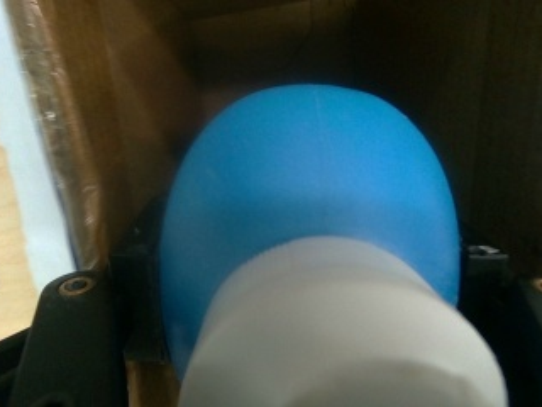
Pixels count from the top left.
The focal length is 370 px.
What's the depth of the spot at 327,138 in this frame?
Approximately 7.6 cm.

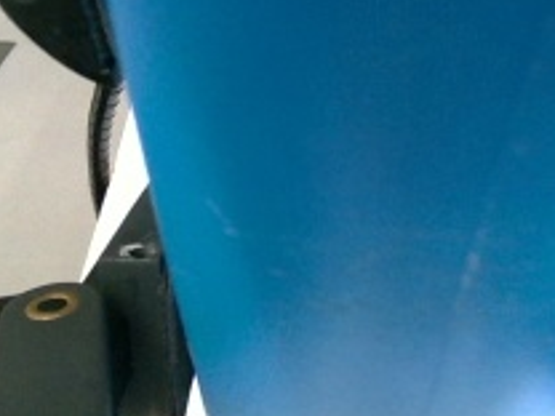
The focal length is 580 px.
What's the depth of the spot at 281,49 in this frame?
Approximately 3.8 cm.

